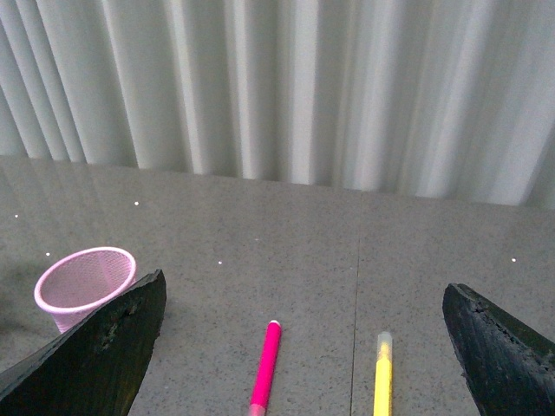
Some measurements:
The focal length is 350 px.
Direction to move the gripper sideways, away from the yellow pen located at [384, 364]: left.
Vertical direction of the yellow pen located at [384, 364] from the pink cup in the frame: down
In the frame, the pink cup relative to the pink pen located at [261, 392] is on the left.
